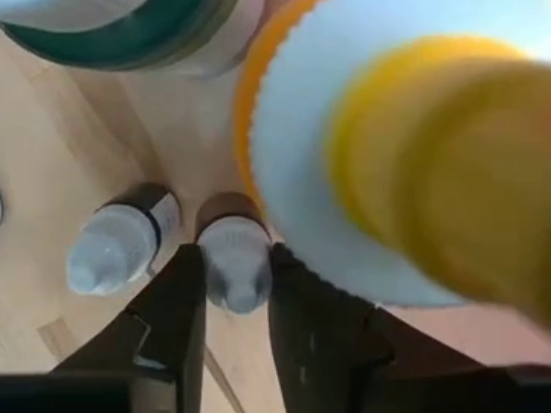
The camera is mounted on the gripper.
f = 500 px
**Please tell me the depth of point (61, 183) as seen from the camera. (in centimetres)**
approx. 13.8 cm

**What is the true 3D distance from point (12, 197) to point (185, 32)? (in centimetres)**
approx. 10.6 cm

**Need depth of point (478, 220) from the camera. (in centimetres)**
approx. 3.0 cm

**distance camera point (66, 217)
(in centimetres)**
approx. 14.0 cm

**Say the depth of point (161, 314). (in centimetres)**
approx. 7.2 cm

**dist point (61, 183) to point (161, 314)? (in centimetres)**
approx. 8.4 cm

**Say how far point (478, 220) is from point (66, 217). (in centimetres)**
approx. 13.2 cm

**For point (243, 241) and point (185, 32), whose distance to the camera is larger?**
point (243, 241)

